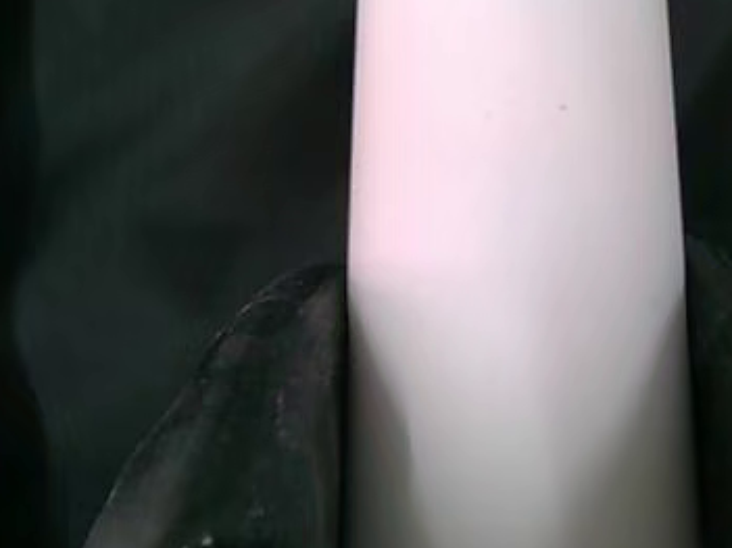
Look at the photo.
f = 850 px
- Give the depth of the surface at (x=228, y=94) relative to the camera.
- 11 cm
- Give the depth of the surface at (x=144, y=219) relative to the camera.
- 11 cm
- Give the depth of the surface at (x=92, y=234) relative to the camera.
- 11 cm
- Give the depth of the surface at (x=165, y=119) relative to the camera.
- 11 cm
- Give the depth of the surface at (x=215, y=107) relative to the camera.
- 11 cm
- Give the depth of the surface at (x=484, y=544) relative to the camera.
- 7 cm
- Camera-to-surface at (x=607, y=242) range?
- 8 cm
